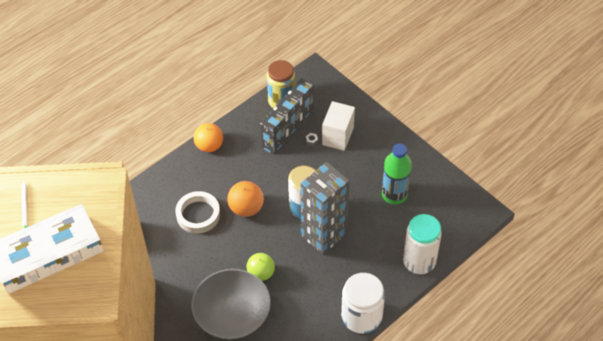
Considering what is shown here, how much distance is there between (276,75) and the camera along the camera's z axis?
2.457 m

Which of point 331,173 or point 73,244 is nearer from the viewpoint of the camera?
point 73,244

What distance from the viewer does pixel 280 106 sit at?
2.436m

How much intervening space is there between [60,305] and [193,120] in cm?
199.3

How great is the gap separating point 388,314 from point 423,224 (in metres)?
0.209

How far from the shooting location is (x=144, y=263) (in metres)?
2.113

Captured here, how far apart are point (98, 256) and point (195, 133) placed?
689 mm

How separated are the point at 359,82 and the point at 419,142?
1336mm

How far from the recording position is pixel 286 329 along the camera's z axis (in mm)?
2206

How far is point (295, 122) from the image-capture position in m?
2.492

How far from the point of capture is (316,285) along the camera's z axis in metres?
2.268

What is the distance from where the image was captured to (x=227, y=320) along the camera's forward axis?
2.216 m

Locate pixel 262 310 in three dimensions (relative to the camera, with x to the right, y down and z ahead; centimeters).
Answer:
(-8.2, 29.7, 221.0)

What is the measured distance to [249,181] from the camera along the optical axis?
2428mm

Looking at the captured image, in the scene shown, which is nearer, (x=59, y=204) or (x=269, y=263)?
(x=59, y=204)

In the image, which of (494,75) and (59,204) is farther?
(494,75)

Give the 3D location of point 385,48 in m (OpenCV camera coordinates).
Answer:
(0.311, -0.454, 3.894)
